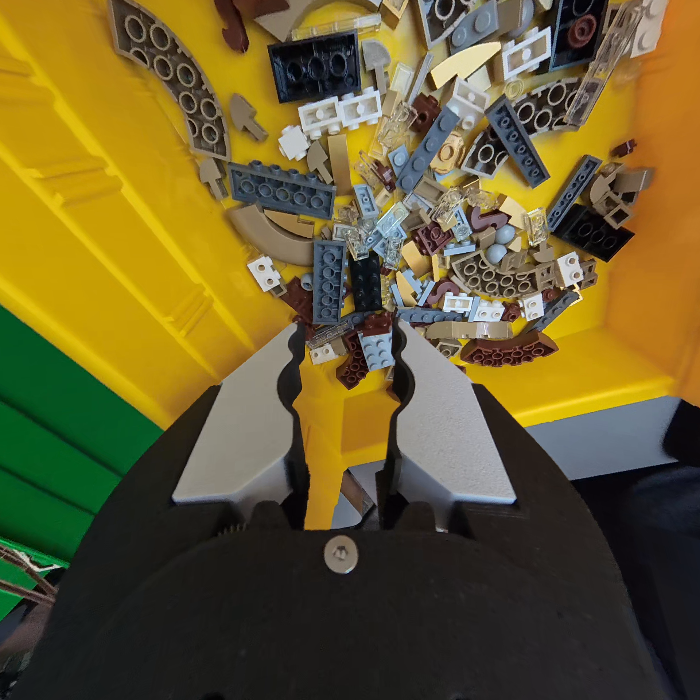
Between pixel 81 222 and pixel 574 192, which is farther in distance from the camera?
pixel 574 192

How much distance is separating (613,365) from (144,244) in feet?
0.78

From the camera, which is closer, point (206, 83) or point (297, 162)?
point (206, 83)

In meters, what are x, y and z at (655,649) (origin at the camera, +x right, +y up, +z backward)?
(0.281, -0.276, -0.271)

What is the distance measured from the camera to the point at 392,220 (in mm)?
144

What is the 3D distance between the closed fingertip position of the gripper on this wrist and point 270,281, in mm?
47

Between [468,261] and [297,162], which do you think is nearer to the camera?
[297,162]

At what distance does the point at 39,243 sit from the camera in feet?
0.24

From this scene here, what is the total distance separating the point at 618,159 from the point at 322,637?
0.20 m

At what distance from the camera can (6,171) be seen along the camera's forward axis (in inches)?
2.76

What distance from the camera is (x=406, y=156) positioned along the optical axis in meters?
0.13

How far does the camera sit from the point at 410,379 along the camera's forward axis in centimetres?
9.6

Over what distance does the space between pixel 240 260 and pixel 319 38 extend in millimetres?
90

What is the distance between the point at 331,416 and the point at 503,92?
0.615 feet

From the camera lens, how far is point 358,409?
0.22m

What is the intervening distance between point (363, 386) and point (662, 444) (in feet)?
0.96

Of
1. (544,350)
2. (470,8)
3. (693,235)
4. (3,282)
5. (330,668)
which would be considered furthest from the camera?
(544,350)

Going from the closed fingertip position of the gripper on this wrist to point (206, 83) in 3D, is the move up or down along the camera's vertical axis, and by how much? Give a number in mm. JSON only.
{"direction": "up", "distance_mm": 86}

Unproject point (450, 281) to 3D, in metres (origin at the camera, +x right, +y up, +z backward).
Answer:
(0.056, 0.038, -0.164)

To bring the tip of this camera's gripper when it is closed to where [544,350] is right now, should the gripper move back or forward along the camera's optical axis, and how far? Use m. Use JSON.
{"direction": "forward", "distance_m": 0.031}

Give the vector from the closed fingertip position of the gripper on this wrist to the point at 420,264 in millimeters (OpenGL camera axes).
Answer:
(39, 32, -6)

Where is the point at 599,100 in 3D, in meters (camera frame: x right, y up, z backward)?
(0.103, 0.103, -0.121)

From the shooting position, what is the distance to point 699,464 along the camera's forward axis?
10.32 inches

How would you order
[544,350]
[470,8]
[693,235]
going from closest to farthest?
[470,8] < [693,235] < [544,350]

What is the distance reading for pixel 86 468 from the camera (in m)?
0.17

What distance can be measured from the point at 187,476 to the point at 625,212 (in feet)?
0.64

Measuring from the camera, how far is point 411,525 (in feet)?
0.19
